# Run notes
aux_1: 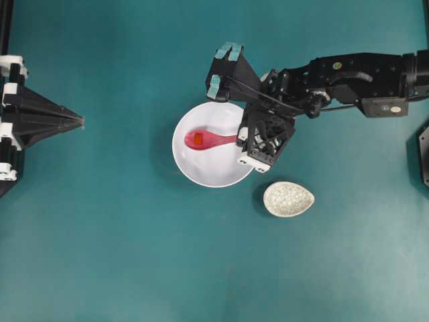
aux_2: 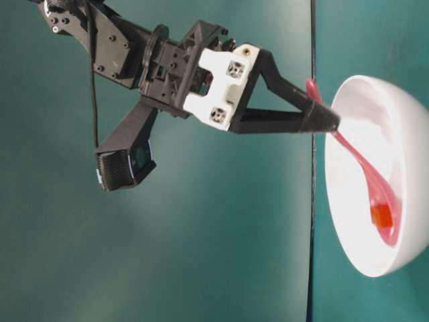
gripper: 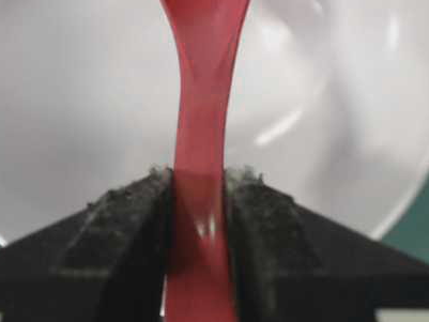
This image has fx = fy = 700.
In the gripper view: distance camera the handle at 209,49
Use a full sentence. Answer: The handle at 209,49 has a depth from the camera of 16.5 cm.
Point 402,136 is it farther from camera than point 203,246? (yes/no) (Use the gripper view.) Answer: Yes
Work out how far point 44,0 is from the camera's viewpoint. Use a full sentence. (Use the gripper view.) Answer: Point 44,0 sits 22.2 cm from the camera.
